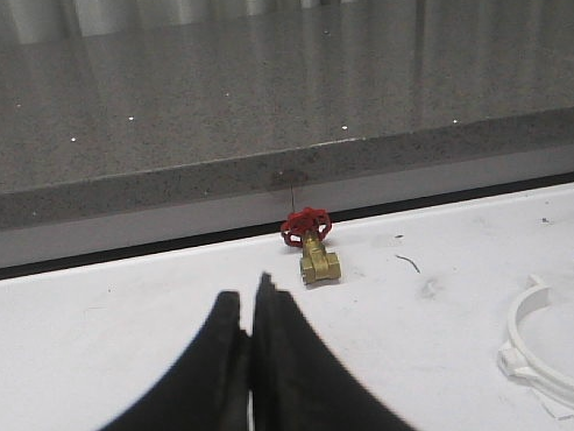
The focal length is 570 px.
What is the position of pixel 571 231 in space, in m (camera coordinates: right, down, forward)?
(0.279, 0.015, 0.583)

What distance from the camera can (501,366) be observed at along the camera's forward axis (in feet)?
1.431

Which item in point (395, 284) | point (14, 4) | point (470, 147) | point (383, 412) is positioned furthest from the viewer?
point (14, 4)

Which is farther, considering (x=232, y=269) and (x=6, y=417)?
(x=232, y=269)

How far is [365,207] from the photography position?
0.631 meters

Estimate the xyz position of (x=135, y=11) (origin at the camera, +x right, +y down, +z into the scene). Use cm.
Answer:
(-29.4, -39.7, 109.2)

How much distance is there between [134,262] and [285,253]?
158 mm

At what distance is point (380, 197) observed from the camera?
62.8cm

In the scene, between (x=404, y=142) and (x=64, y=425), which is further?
(x=404, y=142)

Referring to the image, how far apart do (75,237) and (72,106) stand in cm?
23.8

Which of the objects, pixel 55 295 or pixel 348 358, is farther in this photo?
pixel 55 295

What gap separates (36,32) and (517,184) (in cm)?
89.0

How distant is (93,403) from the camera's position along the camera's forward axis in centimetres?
43.2

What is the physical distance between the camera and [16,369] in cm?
46.7

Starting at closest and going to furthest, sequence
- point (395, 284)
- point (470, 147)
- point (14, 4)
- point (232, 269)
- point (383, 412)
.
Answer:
point (383, 412), point (395, 284), point (232, 269), point (470, 147), point (14, 4)

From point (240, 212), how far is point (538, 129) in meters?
0.323

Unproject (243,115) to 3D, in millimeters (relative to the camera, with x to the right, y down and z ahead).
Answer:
(-50, -116, 659)

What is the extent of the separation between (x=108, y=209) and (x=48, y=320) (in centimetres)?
12.0

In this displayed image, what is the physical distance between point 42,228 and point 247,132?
234 mm

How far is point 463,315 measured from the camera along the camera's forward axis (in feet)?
1.606

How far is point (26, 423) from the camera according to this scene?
0.420 meters

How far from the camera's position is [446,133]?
0.595 metres

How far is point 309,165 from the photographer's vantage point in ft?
1.921
